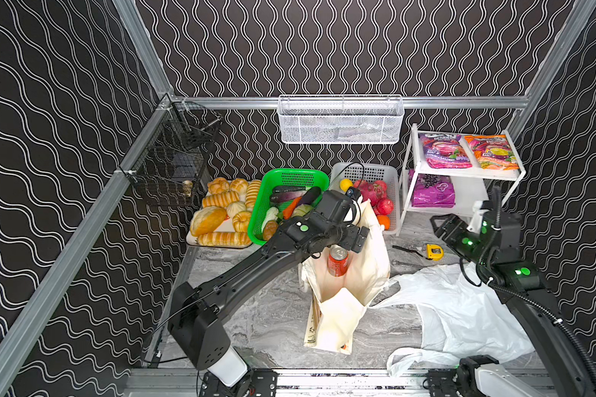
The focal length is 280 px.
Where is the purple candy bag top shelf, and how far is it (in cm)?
(443, 151), 81.0 cm
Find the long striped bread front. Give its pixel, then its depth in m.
(208, 239), 1.020 m
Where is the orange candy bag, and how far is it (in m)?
(493, 152), 0.812 m
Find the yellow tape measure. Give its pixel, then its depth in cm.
(434, 252), 100.0 cm
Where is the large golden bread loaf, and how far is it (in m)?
(204, 220), 1.044 m
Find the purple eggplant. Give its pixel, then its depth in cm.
(311, 193), 115.6 cm
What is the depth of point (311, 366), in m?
0.796
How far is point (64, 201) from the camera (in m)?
0.574
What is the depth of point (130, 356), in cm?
77.8
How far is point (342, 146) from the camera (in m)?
1.125
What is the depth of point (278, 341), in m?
0.835
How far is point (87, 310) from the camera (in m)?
0.633
